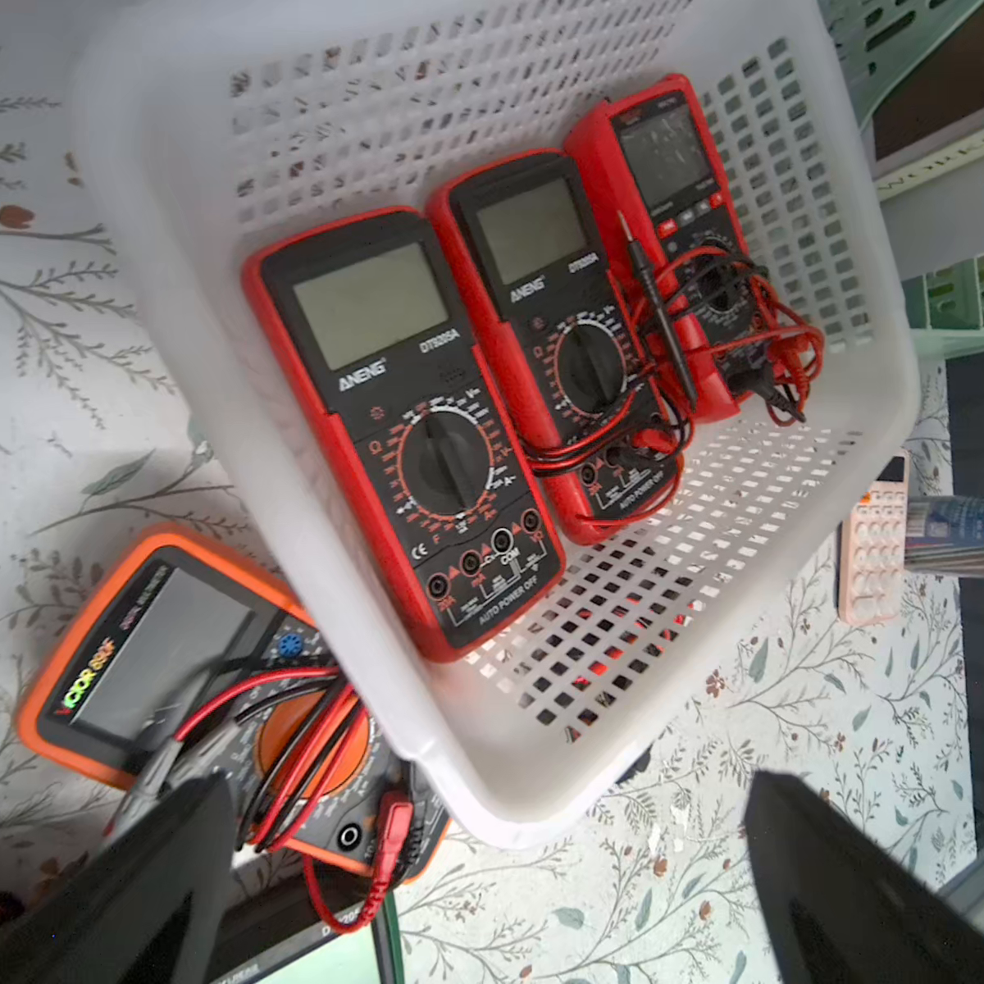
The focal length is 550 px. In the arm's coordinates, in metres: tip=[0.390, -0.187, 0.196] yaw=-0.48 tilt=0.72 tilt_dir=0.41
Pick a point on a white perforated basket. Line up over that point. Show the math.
White perforated basket: pixel (261, 117)
Where the gripper would land: (357, 694)
Gap right in the image ≈ -0.028 m
Gap up in the image ≈ 0.168 m
Image right, in the arm's axes = (cos(yaw), sin(yaw)) = (cos(-0.48), sin(-0.48)) = (0.887, -0.462)
Image up, in the arm's axes = (-sin(yaw), cos(yaw)) = (0.462, 0.887)
Move = gap right × image right + gap up × image up = -0.028 × (0.887, -0.462) + 0.168 × (0.462, 0.887) = (0.053, 0.162) m
Target = tip + move = (0.390, -0.187) + (0.053, 0.162) = (0.443, -0.025) m
Length of the move = √(0.053² + 0.162²) = 0.170 m
Lined up already (within 0.02 m)? 0.170 ≥ 0.02, so no
